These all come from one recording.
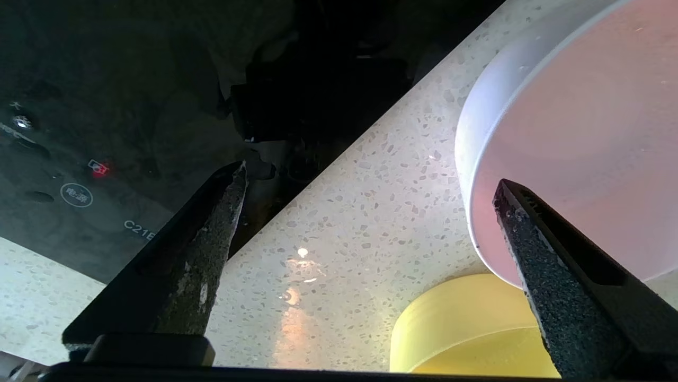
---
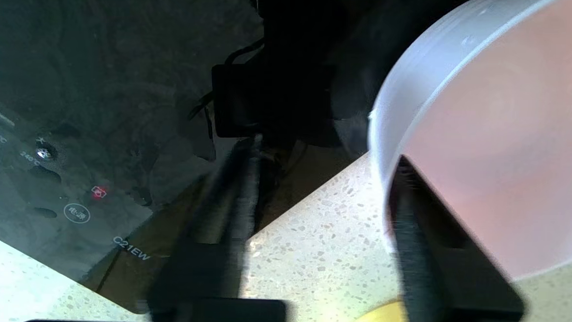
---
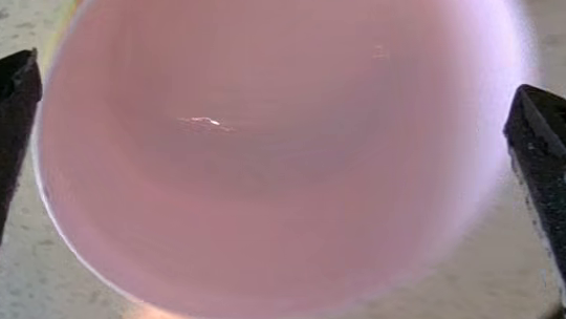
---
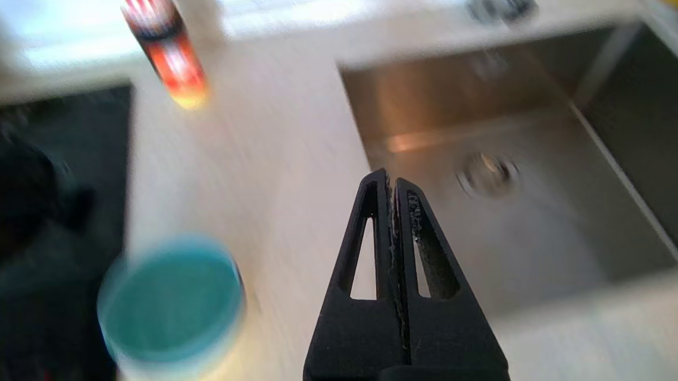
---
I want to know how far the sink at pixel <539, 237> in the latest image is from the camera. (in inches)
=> 24.8
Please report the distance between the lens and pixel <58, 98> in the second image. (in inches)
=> 5.2
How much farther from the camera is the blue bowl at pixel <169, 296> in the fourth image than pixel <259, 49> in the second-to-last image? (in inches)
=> 7.2
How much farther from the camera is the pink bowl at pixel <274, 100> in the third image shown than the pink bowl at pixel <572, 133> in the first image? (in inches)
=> 1.8
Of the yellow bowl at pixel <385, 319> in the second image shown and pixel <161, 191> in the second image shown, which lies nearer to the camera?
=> pixel <161, 191> in the second image shown
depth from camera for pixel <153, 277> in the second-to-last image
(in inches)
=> 7.1
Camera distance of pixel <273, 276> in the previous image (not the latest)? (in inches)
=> 7.7
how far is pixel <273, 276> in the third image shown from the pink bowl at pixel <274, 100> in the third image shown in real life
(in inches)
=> 2.0
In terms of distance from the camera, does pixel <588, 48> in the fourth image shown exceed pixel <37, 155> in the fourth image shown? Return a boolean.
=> True
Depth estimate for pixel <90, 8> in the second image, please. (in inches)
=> 4.6
